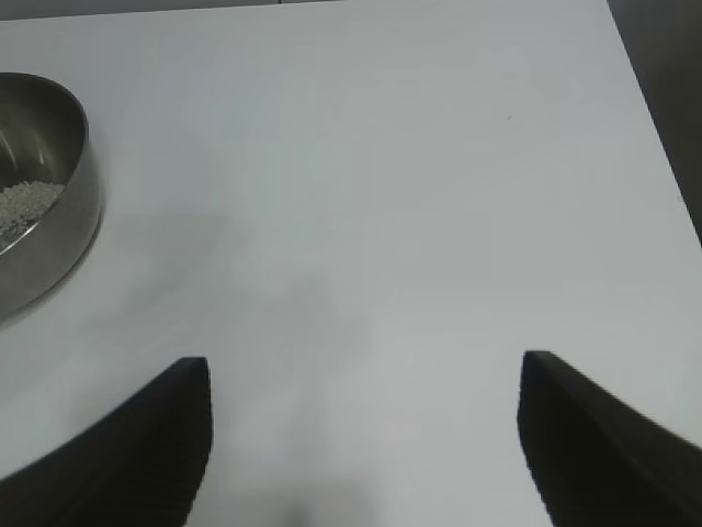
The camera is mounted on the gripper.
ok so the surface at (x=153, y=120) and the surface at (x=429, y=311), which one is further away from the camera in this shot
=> surface at (x=153, y=120)
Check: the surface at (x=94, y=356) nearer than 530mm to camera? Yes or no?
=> Yes
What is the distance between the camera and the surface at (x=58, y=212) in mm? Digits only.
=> 360
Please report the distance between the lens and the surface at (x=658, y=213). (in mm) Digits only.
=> 424
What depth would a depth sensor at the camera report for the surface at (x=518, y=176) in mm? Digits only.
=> 449
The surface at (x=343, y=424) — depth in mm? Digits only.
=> 336
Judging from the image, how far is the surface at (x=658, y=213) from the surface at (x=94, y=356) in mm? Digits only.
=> 411
